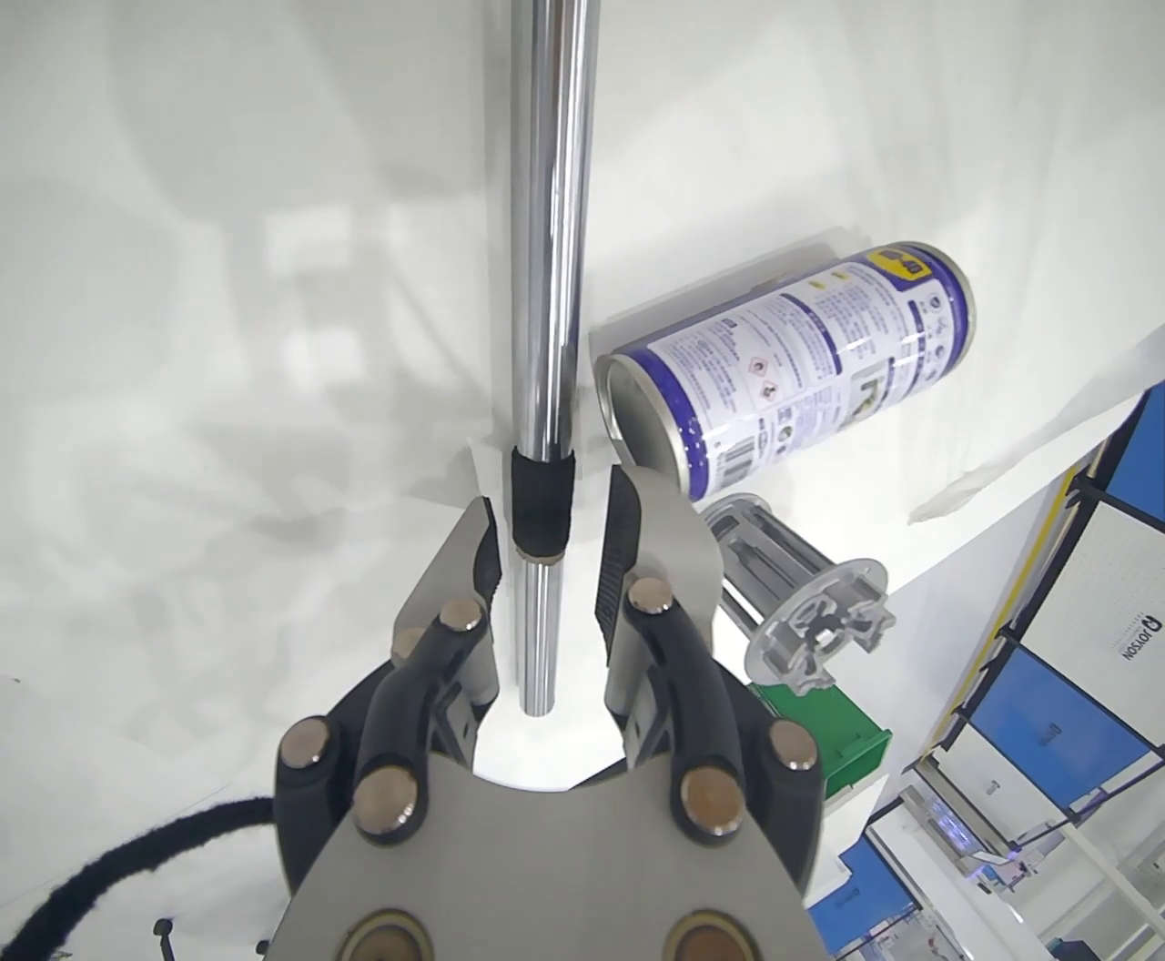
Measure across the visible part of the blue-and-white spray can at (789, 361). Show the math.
Physical span ≈ 4.3 cm
Opposite edges: (758, 291), (824, 438)
Span in pixels = sqrt((824 - 758)^2 + (438 - 291)^2) = 161 px
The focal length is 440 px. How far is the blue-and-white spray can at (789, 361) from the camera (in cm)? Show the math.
Distance from the camera = focal length * physical span / span in pixels = 440 * 4.3 / 161 = 11.8 cm
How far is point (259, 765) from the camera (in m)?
0.17
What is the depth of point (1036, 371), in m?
0.21
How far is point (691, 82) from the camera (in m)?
0.10
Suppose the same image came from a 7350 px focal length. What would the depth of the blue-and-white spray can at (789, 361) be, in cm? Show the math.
Distance from the camera = focal length * physical span / span in pixels = 7350 * 4.3 / 161 = 196.3 cm
